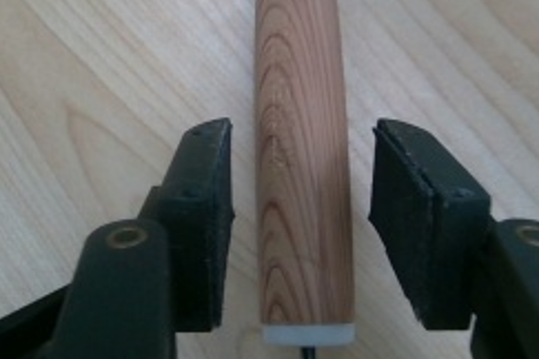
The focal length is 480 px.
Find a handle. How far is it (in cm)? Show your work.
Pixel: (304, 216)
Opposite edges: (255, 114), (344, 110)
Size in the image = √((344 − 255)² + (114 − 110)²) = 89 px
Real size ≈ 2.2 cm
Depth = focal length × real size ÷ size in the image = 480 × 2.2 ÷ 89 = 11.9 cm
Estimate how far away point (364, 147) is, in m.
0.131
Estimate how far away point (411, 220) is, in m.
0.081
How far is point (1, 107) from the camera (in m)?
0.134
